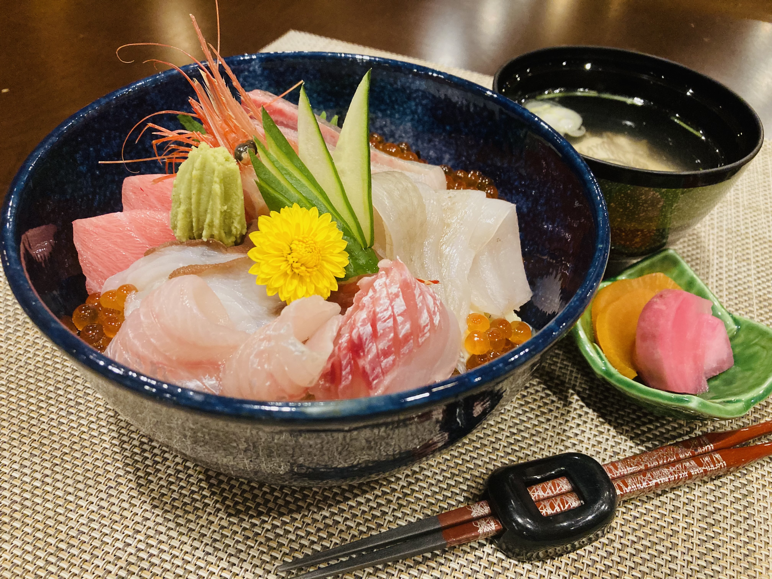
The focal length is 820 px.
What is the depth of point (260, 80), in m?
0.33
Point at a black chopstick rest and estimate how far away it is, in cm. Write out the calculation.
Position in the image: (556, 526)
Edges: (499, 519), (616, 492)
Span in pixels = √((616 − 499)² + (519 − 492)²) = 120 px
Real span ≈ 3.7 cm
Distance = focal length × real span / span in pixels = 820 × 3.7 / 120 = 25.3 cm
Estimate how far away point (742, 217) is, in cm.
38.3
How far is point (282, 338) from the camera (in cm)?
22.3
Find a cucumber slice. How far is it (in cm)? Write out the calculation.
Position in the image: (356, 158)
Edges: (364, 75), (366, 246)
Span in pixels = √((366 − 364)² + (246 − 75)²) = 171 px
Real span ≈ 5.7 cm
Distance = focal length × real span / span in pixels = 820 × 5.7 / 171 = 27.3 cm
